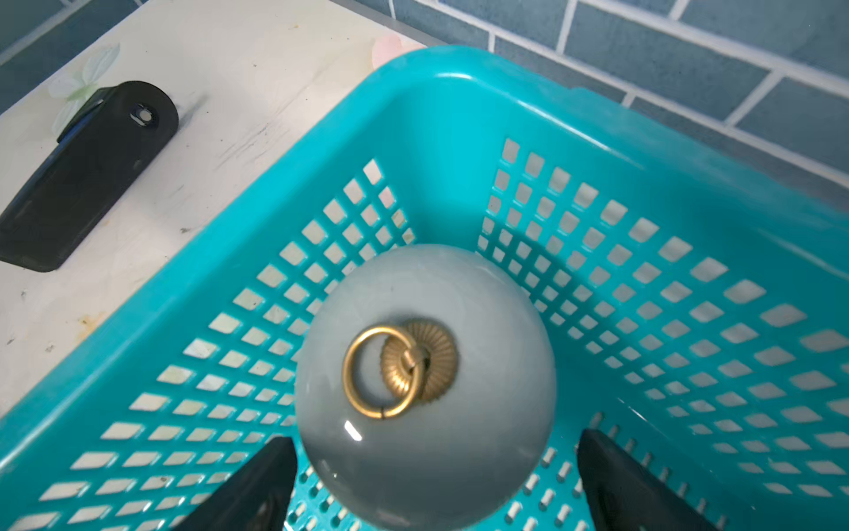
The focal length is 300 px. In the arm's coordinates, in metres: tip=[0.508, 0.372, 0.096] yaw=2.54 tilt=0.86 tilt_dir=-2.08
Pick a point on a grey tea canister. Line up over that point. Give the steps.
Grey tea canister: at (422, 368)
Spot straight below the gripper: (427, 442)
Offset right in the picture: about 0.001 m
Offset up in the picture: about 0.019 m
Picture right, in the arm's axes = (cos(yaw), sin(yaw)) = (cos(2.54), sin(2.54)) = (-0.824, 0.566)
Picture up, in the arm's axes = (-sin(yaw), cos(yaw)) = (-0.566, -0.824)
Move = offset right * picture right + offset up * picture up = 0.001 * (-0.824, 0.566) + 0.019 * (-0.566, -0.824) = (-0.012, -0.015) m
New position = tip + move = (0.508, 0.372) + (-0.012, -0.015) = (0.496, 0.357) m
Distance to move = sqrt((-0.012)^2 + (-0.015)^2) = 0.019 m
Lined up before moving (within 0.02 m)? 0.019 < 0.02, so yes
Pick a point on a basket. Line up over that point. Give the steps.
Basket: at (460, 92)
Spot straight below the gripper: (427, 442)
Offset right in the picture: about 0.014 m
Offset up in the picture: about 0.109 m
Picture right, in the arm's axes = (cos(yaw), sin(yaw)) = (cos(2.54), sin(2.54)) = (-0.824, 0.566)
Picture up, in the arm's axes = (-sin(yaw), cos(yaw)) = (-0.566, -0.824)
Move = offset right * picture right + offset up * picture up = 0.014 * (-0.824, 0.566) + 0.109 * (-0.566, -0.824) = (-0.073, -0.082) m
New position = tip + move = (0.508, 0.372) + (-0.073, -0.082) = (0.435, 0.290) m
Distance to move = sqrt((-0.073)^2 + (-0.082)^2) = 0.110 m
Lined up before moving (within 0.02 m)? 0.110 >= 0.02, so no
